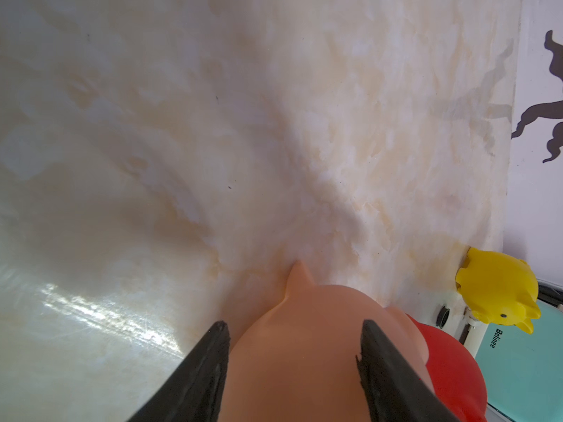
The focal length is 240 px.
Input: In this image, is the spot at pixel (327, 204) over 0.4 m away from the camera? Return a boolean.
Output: False
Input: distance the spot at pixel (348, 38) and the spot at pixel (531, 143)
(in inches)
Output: Estimated: 22.1 in.
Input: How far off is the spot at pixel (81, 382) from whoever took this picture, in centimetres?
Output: Looks like 11.0 cm.
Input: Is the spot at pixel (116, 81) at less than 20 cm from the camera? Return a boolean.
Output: True
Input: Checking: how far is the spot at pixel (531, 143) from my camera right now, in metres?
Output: 0.453 m, roughly.
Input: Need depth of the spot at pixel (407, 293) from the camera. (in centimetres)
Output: That's 30.6 cm.
